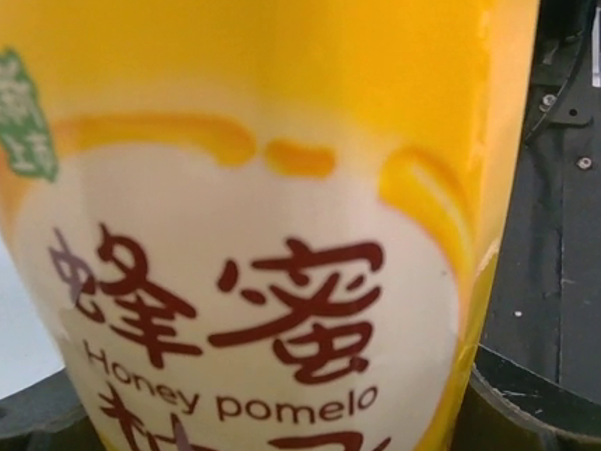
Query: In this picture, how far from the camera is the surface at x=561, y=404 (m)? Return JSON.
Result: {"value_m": 0.078}
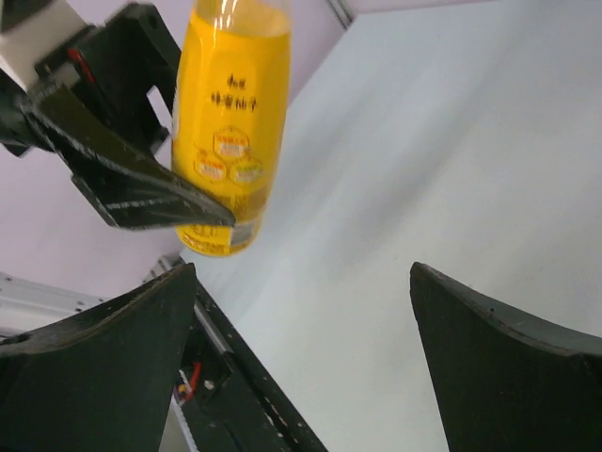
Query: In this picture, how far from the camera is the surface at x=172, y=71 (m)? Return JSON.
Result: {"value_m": 0.243}
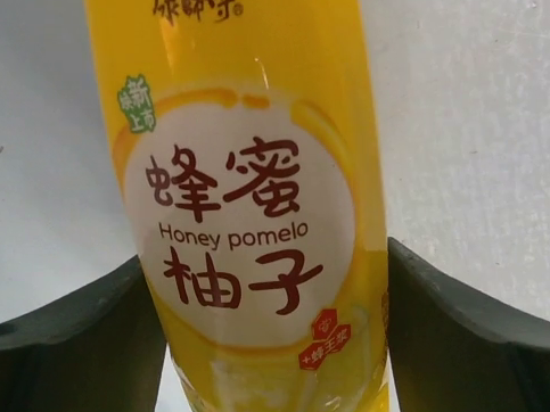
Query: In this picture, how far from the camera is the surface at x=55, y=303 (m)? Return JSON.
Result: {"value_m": 0.094}
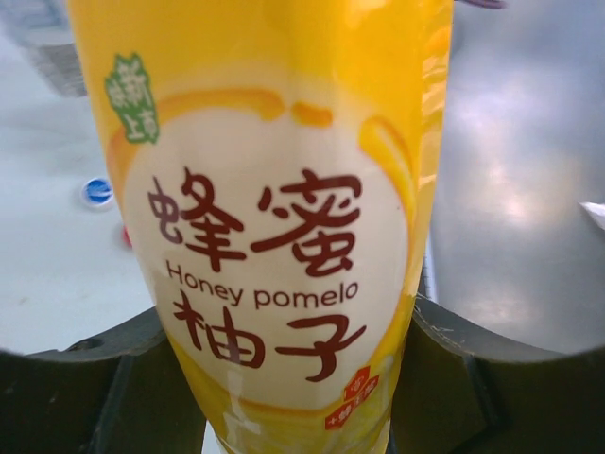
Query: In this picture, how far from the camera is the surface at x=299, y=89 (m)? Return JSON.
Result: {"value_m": 0.049}
